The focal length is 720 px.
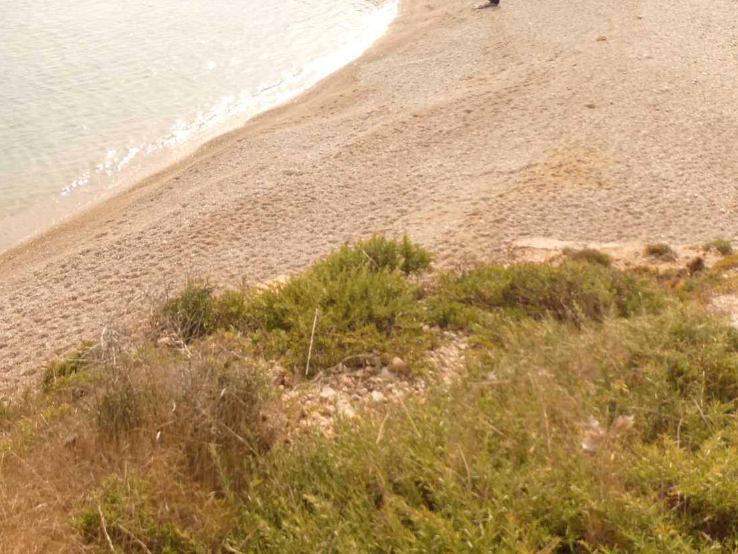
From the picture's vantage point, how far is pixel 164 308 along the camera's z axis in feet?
27.3

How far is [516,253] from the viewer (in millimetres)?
11097

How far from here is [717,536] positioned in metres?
3.88

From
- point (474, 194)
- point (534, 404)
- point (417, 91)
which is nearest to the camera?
point (534, 404)

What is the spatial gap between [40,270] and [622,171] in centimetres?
1152

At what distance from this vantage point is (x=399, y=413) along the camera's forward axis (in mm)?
5208

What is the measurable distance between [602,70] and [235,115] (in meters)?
10.7

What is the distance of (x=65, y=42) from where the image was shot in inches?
1052

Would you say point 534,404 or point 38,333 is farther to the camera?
point 38,333

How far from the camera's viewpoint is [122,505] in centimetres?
412

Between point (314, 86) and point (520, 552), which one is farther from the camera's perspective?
point (314, 86)

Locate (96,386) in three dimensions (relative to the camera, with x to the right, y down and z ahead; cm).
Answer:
(-219, 87, 567)

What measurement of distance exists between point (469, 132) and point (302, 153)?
411cm

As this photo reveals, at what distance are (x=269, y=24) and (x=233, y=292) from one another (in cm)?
2399

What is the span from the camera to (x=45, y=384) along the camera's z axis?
827 centimetres

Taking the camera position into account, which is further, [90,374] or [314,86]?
[314,86]

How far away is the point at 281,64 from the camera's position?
25835mm

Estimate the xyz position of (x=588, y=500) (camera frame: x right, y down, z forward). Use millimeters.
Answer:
(1072, 1089, 3812)

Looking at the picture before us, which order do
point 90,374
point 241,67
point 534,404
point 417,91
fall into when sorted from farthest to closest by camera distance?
point 241,67, point 417,91, point 90,374, point 534,404

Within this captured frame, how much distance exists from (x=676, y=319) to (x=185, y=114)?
715 inches

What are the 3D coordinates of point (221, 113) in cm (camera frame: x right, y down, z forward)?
(-459, -508, 2147)

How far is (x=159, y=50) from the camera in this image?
2632 centimetres

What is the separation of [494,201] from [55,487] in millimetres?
10394
